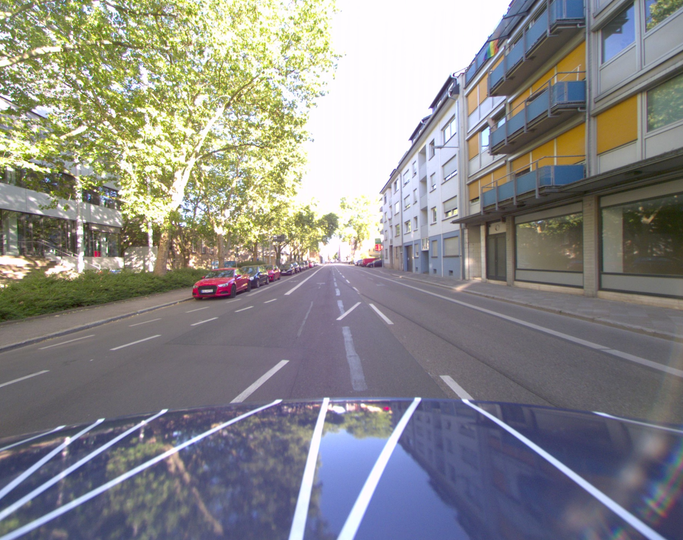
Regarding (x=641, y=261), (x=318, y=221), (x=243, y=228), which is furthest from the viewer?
(x=318, y=221)

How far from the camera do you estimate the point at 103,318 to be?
8.43 meters

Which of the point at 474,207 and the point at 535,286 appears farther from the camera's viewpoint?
the point at 474,207

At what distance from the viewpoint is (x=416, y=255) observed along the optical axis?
28.4m

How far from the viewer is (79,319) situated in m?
8.15

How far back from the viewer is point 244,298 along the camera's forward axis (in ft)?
42.4

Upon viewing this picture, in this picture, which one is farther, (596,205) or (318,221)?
(318,221)

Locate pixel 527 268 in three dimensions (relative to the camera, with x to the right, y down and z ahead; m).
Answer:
(8.76, -0.08, 13.29)

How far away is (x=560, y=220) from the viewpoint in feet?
35.9

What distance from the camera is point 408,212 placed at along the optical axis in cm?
3059

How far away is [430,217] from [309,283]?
475 inches

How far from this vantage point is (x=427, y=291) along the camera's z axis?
14.2 meters

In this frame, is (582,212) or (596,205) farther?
(582,212)

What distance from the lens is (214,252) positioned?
54.5m

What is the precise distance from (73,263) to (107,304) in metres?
17.5

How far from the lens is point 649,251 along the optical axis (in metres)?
13.5

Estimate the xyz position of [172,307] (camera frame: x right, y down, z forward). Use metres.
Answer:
(-7.03, 1.53, 10.85)

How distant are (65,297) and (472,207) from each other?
19.9 metres

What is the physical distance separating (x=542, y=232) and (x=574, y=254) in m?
1.78

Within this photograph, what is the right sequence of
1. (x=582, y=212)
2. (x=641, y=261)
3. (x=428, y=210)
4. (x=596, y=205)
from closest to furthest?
(x=596, y=205) → (x=582, y=212) → (x=641, y=261) → (x=428, y=210)

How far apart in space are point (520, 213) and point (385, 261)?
104 feet

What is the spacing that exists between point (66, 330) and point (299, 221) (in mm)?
27569

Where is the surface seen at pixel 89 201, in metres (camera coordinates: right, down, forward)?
(-22.75, -6.17, 22.97)
